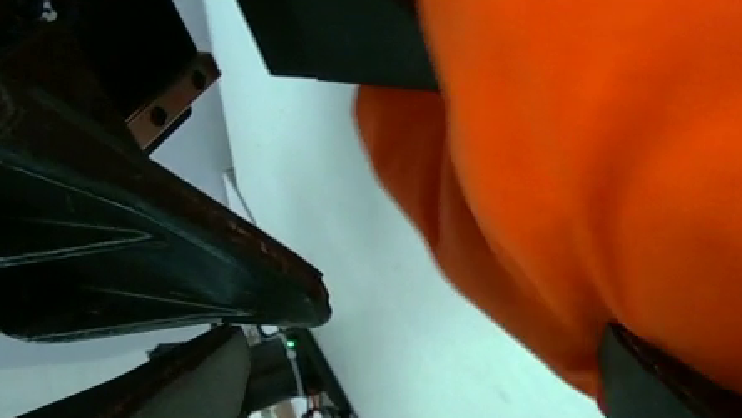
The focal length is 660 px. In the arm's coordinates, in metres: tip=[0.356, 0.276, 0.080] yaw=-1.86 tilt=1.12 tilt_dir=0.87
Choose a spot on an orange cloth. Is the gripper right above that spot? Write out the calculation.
Orange cloth: at (702, 134)
Going straight down, the gripper lands at: (640, 273)
Offset right in the image ≈ 0.035 m
Offset up in the image ≈ 0.053 m
Image right, in the arm's axes = (cos(yaw), sin(yaw)) = (cos(-1.86), sin(-1.86)) = (-0.285, -0.958)
Image up, in the arm's axes = (-sin(yaw), cos(yaw)) = (0.958, -0.285)
Move = offset right × image right + offset up × image up = 0.035 × (-0.285, -0.958) + 0.053 × (0.958, -0.285) = (0.041, -0.049) m
Goal = tip + move = (0.356, 0.276) + (0.041, -0.049) = (0.397, 0.227) m
Distance to move = √(0.041² + (-0.049)²) = 0.064 m
Lined up (within 0.02 m)? 0.064 ≥ 0.02, so no
